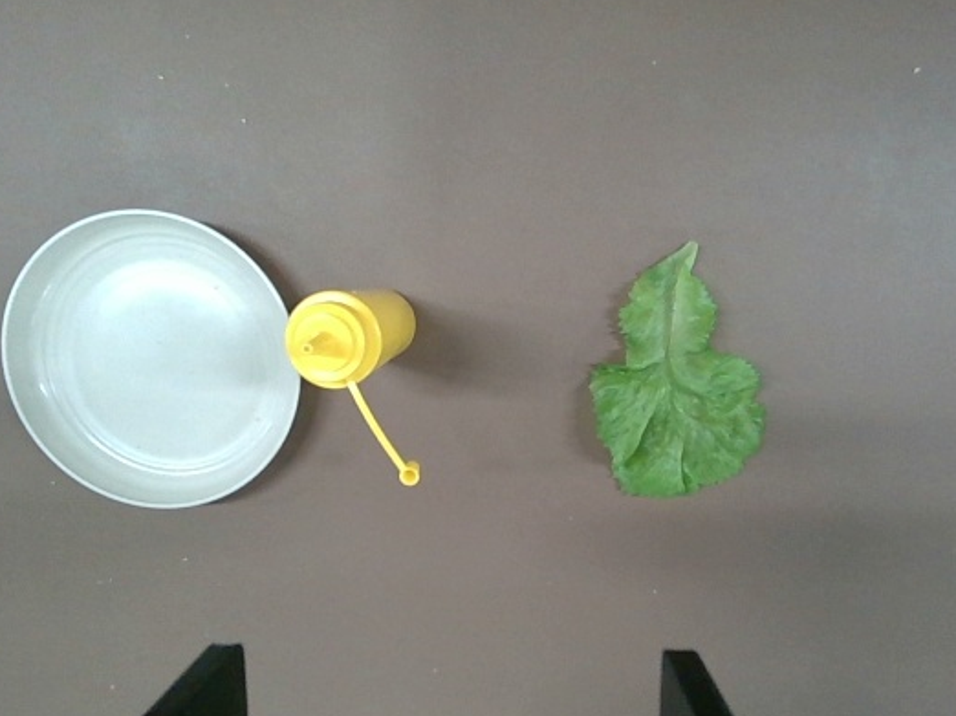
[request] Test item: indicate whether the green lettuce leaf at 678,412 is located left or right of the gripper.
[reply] right
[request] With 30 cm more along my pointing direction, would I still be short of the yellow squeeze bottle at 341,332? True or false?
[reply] False
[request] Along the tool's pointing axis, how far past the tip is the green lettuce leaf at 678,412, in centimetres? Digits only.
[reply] 31.4
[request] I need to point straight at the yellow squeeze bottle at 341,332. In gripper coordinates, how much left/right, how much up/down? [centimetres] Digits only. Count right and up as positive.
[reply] [-6.5, 7.5]
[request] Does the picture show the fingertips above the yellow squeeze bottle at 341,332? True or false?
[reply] False
